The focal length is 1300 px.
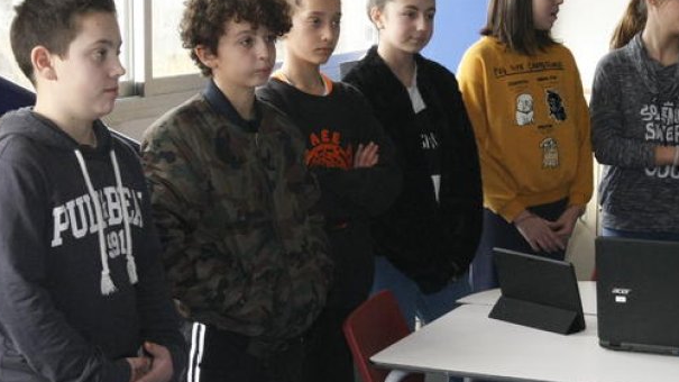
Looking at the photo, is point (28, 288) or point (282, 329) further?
point (282, 329)

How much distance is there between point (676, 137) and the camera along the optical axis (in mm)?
3804

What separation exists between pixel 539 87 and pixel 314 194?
3.54 ft

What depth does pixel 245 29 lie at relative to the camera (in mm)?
2832

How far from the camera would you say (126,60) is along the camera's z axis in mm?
4154

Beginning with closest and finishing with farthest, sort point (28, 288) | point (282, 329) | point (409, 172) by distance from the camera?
point (28, 288) → point (282, 329) → point (409, 172)

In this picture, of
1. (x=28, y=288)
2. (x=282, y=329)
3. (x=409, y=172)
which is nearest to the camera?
(x=28, y=288)

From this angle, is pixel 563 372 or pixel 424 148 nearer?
pixel 563 372

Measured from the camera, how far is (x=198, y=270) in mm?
2728

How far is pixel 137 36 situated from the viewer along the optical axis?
4.14 m

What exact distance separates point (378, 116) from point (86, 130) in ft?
3.72

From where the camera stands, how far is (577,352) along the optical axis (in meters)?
2.80

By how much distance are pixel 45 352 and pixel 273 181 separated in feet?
2.34

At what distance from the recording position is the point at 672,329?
2.73 metres

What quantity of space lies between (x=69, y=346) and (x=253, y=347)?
58cm

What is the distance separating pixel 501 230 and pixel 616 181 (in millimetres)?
396

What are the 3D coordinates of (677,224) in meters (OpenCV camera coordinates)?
(1.01, 0.10, 3.82)

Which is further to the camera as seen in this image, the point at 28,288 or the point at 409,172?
the point at 409,172

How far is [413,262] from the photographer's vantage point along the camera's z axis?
137 inches

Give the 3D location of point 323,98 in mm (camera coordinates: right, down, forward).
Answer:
(-38, -230, 3224)

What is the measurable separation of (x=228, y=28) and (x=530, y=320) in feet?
3.18

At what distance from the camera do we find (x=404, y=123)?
3486 millimetres

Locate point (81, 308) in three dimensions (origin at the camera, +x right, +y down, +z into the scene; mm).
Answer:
(-469, 214, 2430)
